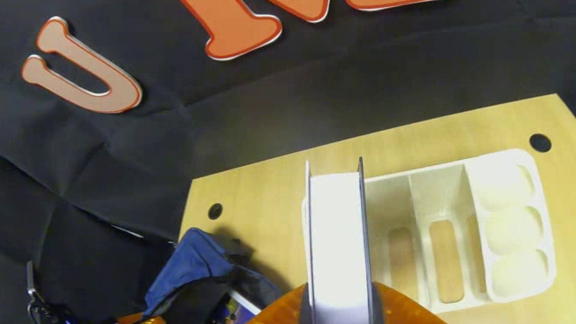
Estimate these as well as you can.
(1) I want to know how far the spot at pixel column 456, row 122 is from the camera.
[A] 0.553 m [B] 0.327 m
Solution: [A] 0.553 m
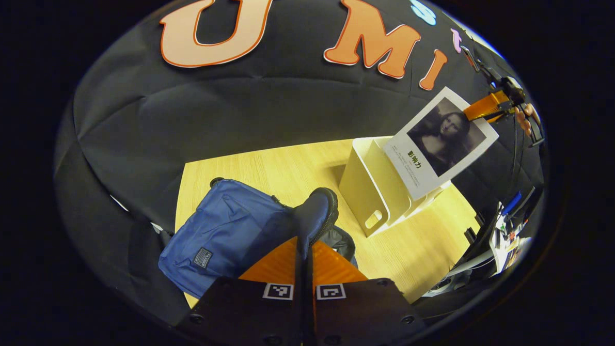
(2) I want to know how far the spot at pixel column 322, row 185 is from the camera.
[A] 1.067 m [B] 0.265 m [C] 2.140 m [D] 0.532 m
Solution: [D] 0.532 m
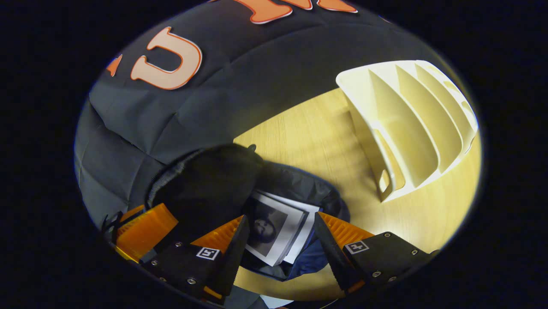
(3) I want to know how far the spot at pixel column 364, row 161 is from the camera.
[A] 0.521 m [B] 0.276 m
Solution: [B] 0.276 m
